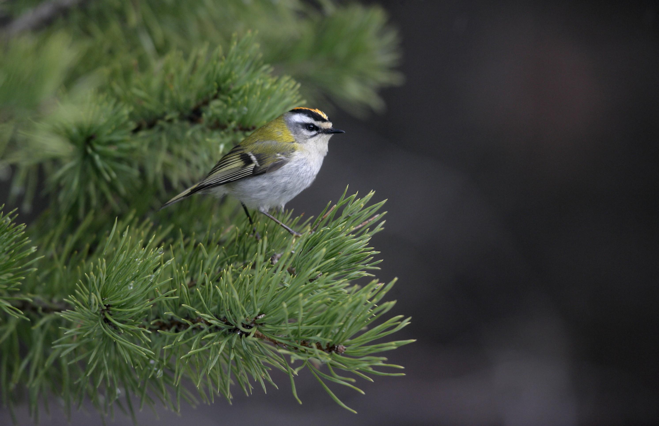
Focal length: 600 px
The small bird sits 28.1 cm from the camera.
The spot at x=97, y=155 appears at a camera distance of 21.1 cm.
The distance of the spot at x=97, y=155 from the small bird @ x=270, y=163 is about 8.9 cm.
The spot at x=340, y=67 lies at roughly 29.8 cm from the camera.
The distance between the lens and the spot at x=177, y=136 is 23.1 cm.
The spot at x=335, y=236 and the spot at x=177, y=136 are 8.4 cm apart.
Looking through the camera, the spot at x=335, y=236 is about 18.5 cm away.
